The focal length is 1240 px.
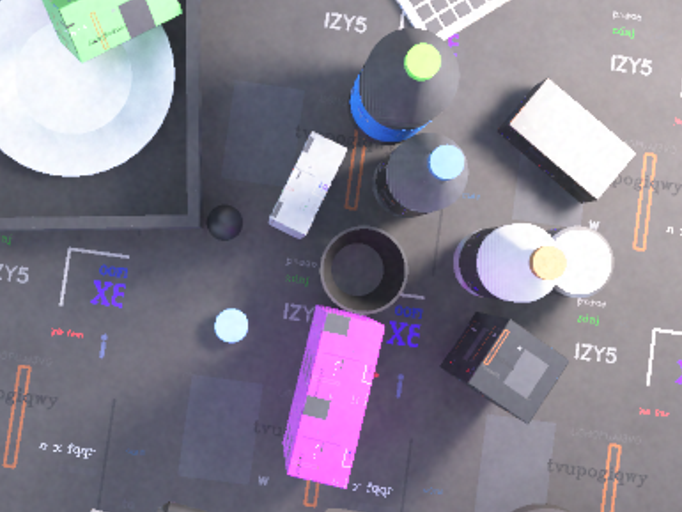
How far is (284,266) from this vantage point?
136.9cm

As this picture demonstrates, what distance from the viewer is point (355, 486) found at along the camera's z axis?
137.2cm

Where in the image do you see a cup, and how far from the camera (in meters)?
(364, 270), 1.370 meters

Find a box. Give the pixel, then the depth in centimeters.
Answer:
(307, 185), 118.8 centimeters

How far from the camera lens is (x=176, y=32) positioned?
136.0cm

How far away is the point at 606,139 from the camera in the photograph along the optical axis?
132.2 cm

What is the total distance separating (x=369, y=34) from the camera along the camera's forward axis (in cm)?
137.6

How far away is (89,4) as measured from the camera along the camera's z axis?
48.86 inches

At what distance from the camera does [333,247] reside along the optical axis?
1.308 metres

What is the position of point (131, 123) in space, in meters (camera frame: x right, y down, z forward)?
(-0.228, -0.145, 1.345)

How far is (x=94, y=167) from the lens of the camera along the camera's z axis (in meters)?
1.337

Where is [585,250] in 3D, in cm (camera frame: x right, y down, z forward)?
(25.1, -0.6, 127.9)

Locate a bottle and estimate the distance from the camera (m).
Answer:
[509,263], 1.156 m
